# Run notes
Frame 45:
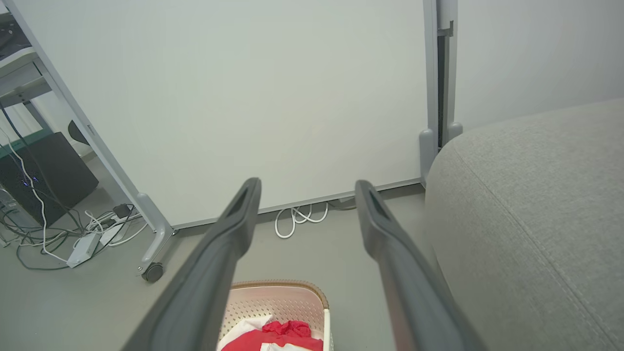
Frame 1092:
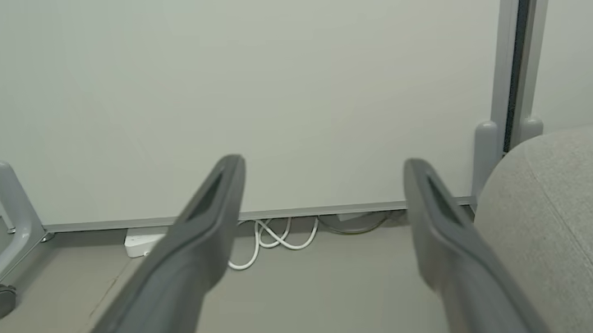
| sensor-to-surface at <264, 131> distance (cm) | 74.0 |
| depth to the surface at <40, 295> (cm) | 83.5 |
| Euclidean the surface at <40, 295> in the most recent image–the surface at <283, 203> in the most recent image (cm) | 51.4 |
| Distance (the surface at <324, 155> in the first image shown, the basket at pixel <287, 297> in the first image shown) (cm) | 39.7 |
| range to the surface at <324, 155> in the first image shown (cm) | 72.0 |
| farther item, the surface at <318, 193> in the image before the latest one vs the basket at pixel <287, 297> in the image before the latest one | surface at <318, 193> in the image before the latest one |
